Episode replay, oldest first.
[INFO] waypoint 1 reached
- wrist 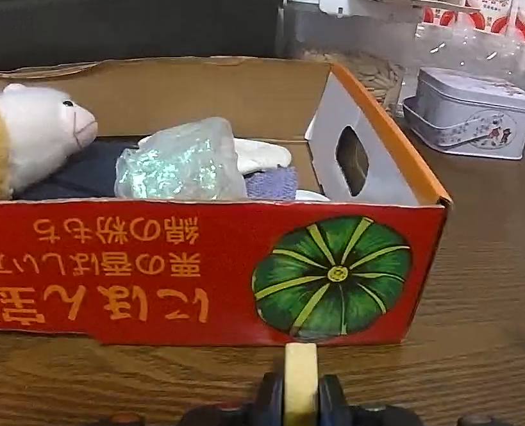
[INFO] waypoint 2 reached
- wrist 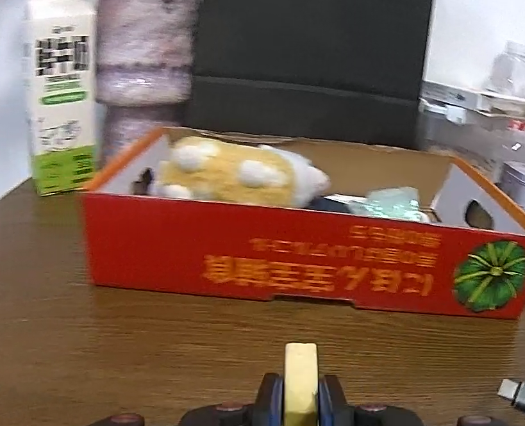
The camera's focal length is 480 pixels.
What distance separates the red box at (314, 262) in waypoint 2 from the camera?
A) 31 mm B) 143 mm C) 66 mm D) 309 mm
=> D
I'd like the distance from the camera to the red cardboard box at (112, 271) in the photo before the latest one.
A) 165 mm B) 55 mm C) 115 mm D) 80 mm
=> A
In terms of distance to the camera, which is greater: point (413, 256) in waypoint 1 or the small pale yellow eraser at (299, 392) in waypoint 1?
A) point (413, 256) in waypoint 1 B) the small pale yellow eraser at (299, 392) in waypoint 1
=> A
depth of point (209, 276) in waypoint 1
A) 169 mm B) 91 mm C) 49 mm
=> A
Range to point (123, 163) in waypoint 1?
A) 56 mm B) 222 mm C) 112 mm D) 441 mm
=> B
